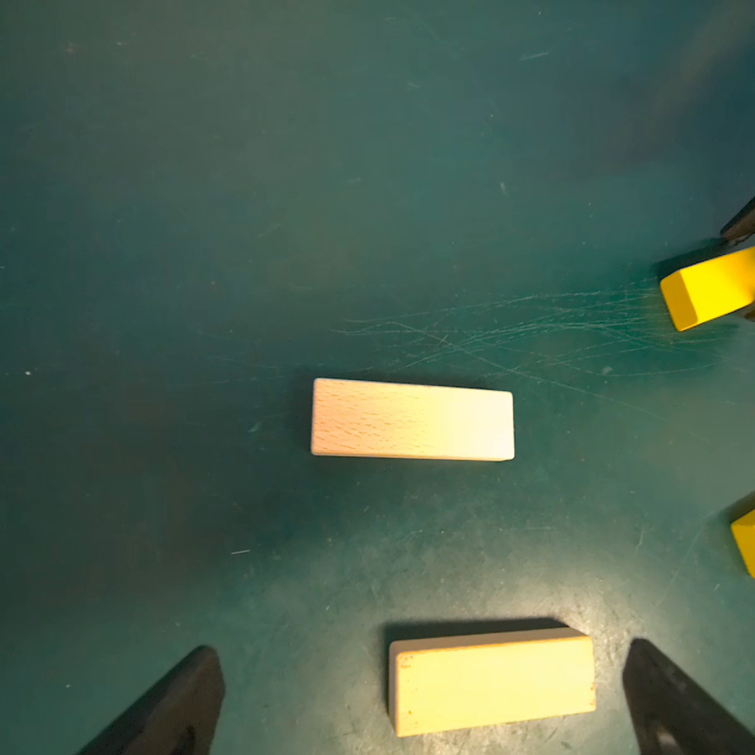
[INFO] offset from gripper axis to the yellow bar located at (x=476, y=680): right 2.0 centimeters, down 8.6 centimeters
